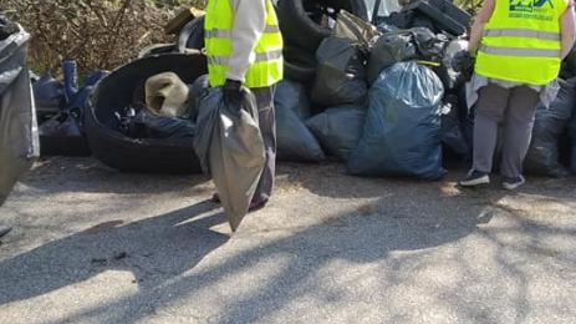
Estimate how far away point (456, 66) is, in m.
5.008
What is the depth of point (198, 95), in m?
5.016
